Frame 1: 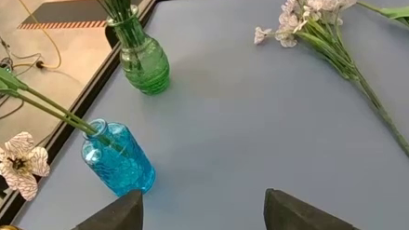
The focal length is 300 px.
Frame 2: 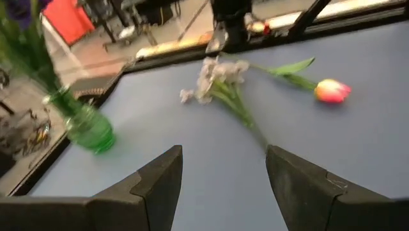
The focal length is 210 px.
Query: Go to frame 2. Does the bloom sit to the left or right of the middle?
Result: right
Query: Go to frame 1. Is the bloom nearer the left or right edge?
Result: left
